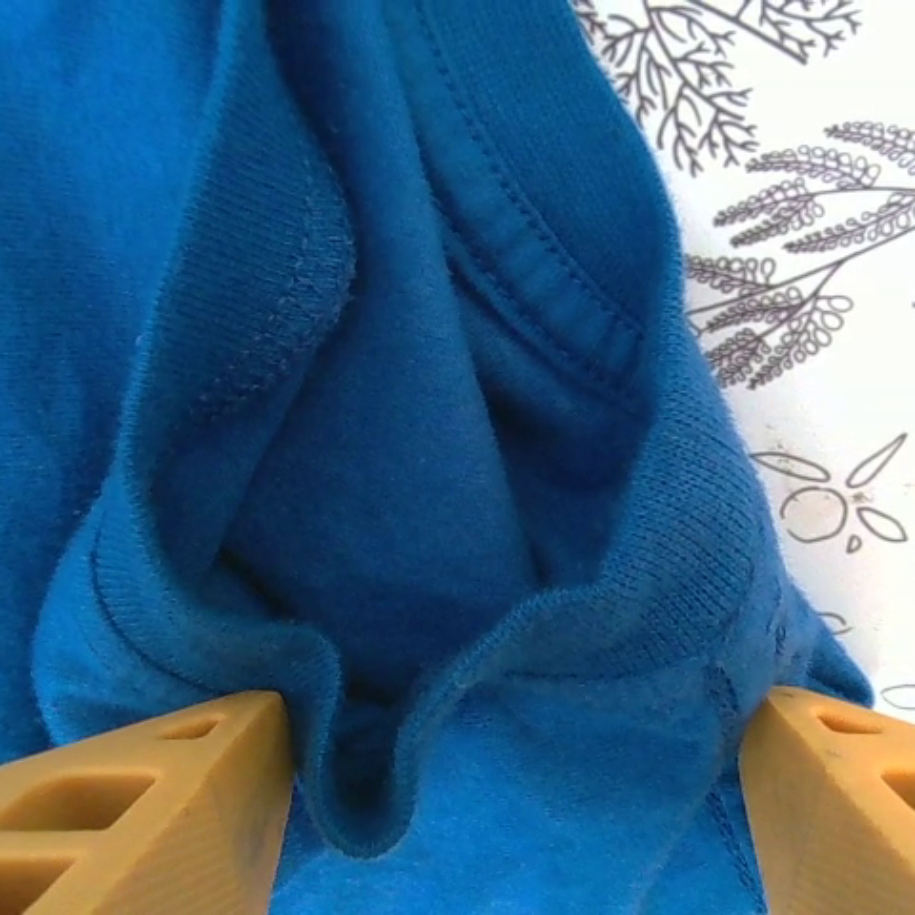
In this picture, how far from the camera is the blue cloth located at column 309, row 391? Roughly is fine.
Answer: 4 inches.
right of the claw: the blue cloth located at column 309, row 391? (yes/no)
Answer: No.
camera image wise should i go up or down to be aiming at the blue cloth located at column 309, row 391
Answer: Up.
